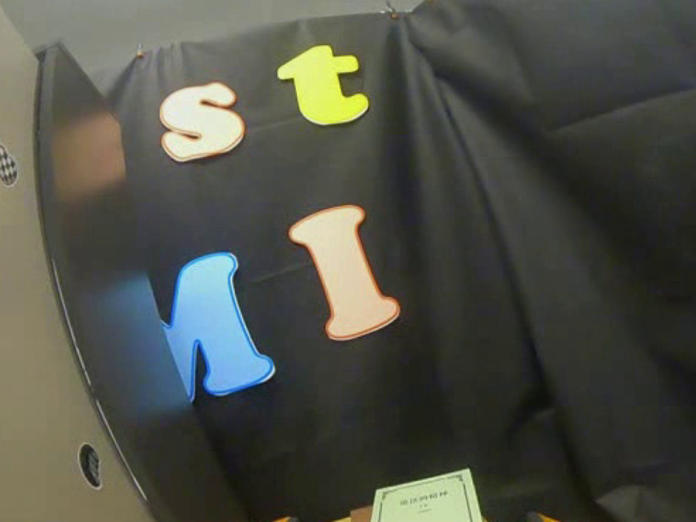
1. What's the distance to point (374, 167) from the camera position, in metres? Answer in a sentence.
Relative to the camera, point (374, 167) sits at a depth of 0.982 metres.
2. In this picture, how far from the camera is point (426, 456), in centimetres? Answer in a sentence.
Looking through the camera, point (426, 456) is about 81.2 centimetres away.
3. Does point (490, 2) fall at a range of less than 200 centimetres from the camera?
Yes
